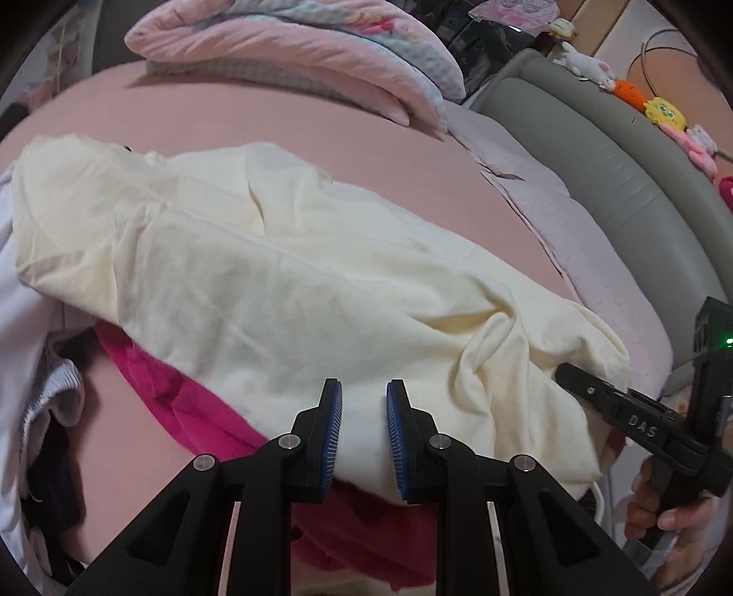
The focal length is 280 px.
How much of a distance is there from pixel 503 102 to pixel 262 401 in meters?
1.55

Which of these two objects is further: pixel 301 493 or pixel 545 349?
pixel 545 349

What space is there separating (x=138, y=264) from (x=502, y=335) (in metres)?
0.19

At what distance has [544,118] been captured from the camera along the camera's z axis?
2.585 ft

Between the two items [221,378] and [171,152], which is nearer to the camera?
[221,378]

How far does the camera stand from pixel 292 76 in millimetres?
521

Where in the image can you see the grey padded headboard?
(632, 151)

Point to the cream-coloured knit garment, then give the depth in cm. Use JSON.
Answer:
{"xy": [284, 275], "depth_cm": 11.7}

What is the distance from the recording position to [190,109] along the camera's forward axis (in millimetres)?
360

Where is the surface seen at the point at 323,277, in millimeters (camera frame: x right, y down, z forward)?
(-18, -17, 125)

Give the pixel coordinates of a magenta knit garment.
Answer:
(183,390)

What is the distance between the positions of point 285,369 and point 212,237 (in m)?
0.07

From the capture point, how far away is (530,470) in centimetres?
6.1

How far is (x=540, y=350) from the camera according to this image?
17.8 cm

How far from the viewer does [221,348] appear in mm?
113

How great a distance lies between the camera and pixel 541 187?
640 mm

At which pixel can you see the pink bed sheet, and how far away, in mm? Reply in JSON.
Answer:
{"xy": [321, 133], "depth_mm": 431}

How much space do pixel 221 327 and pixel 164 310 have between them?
0.03 m

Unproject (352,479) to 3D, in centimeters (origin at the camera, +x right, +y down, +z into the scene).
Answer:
(-0.4, 6.6, 9.9)

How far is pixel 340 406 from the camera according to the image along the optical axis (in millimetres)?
108

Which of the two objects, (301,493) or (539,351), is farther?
(539,351)
